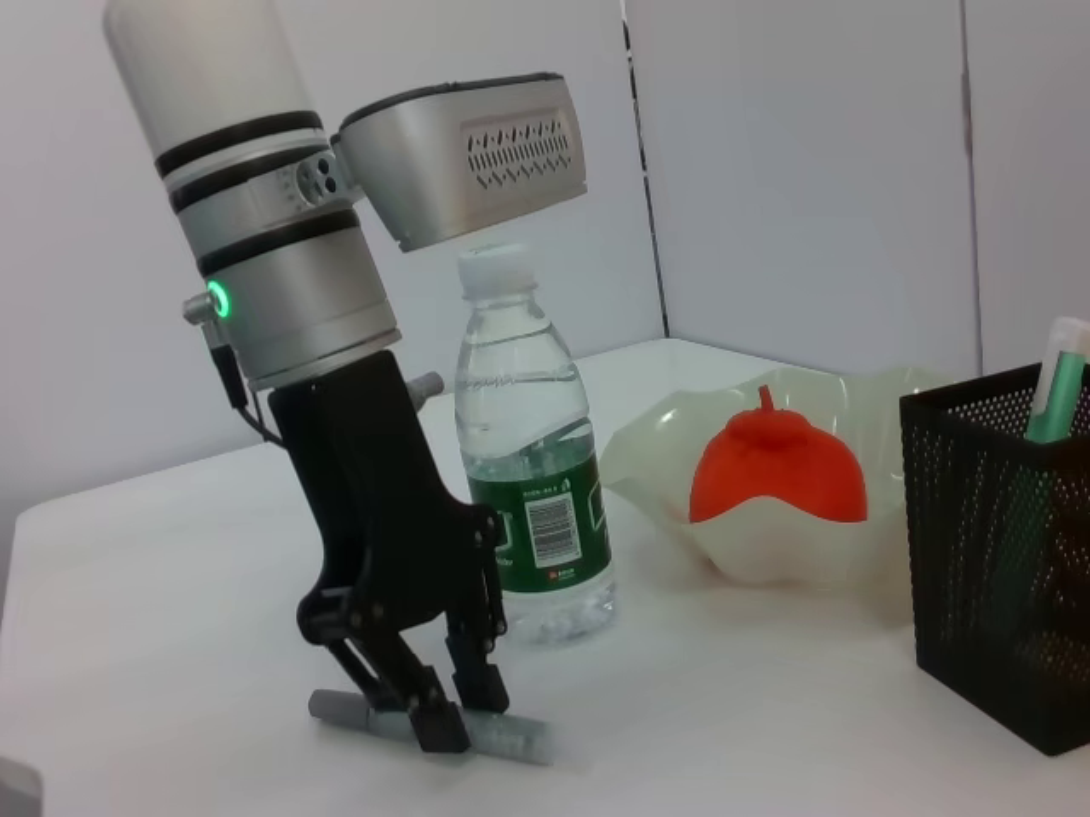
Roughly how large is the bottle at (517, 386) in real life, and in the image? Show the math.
True span ~ 17.7 cm
Endpoints: (494, 247), (560, 640)
Span in the image = sqrt((560 - 494)**2 + (640 - 247)**2) = 399 px
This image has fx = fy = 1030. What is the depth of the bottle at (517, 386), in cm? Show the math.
Distance = focal length * true span / span in the image = 1030 * 17.7 / 399 = 45.7 cm
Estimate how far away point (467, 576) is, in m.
0.36
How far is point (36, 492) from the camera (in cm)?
83.7
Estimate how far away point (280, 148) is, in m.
0.31
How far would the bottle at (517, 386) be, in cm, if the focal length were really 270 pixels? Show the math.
Distance = focal length * true span / span in the image = 270 * 17.7 / 399 = 12.0 cm
